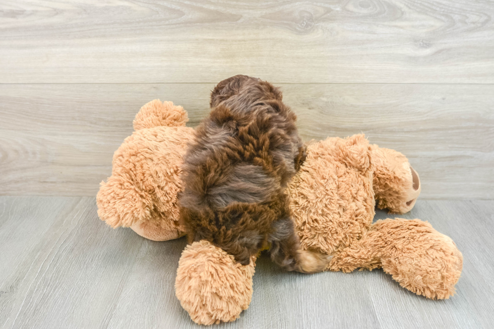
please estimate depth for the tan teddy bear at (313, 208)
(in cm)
54.3cm

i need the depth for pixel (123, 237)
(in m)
0.656m

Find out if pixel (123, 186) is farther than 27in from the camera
no

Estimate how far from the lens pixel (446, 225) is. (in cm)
67.2cm

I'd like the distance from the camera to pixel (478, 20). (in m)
0.622m

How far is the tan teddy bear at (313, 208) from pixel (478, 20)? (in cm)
38.5cm

